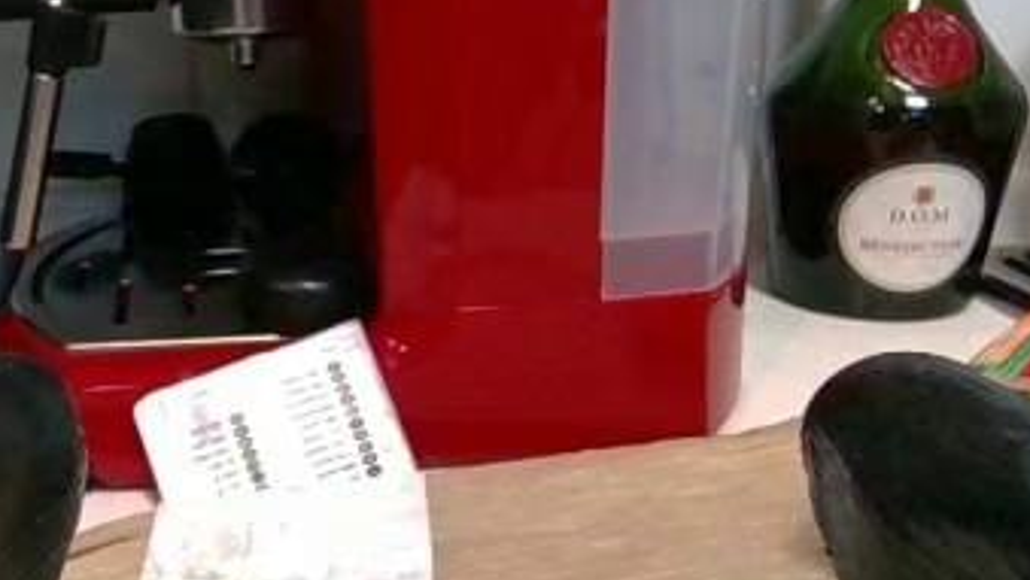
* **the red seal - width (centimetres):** 3.8
